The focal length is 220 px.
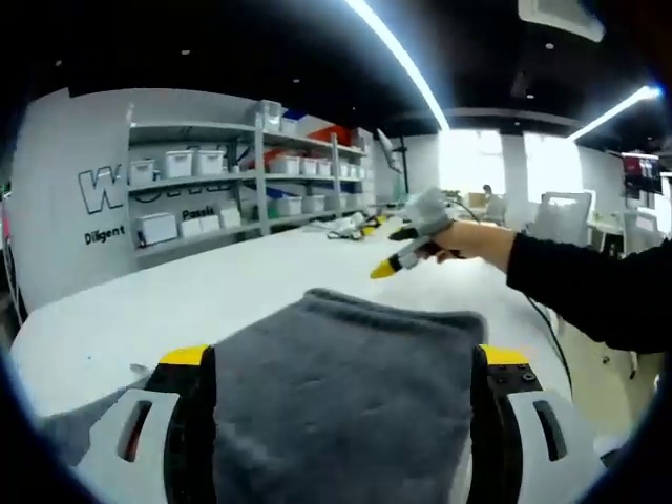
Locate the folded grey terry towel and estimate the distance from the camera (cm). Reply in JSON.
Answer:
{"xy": [347, 404], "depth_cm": 18.4}

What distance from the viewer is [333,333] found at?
1.024 feet

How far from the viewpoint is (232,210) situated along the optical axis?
2344 millimetres

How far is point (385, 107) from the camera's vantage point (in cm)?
372.5

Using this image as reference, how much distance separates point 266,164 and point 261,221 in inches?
41.57

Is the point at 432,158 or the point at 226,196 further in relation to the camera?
the point at 432,158

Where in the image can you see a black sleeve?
(593,290)

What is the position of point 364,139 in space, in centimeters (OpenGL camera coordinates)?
(56.9, 251.7, -455.7)

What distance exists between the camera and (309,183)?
3794mm

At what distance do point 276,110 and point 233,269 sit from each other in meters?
2.574

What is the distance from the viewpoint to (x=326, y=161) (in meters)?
3.299

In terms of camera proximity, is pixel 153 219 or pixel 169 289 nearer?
pixel 169 289

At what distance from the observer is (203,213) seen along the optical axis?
91.98 inches

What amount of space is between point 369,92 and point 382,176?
2.451 metres

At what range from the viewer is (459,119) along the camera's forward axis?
4150mm

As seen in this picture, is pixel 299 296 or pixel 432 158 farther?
pixel 432 158

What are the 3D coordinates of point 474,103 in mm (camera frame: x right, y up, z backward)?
(2767, 3035, -3203)

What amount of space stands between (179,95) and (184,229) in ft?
5.748

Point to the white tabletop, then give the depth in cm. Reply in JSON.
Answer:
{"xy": [200, 305], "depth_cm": 40.1}

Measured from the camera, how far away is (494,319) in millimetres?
292
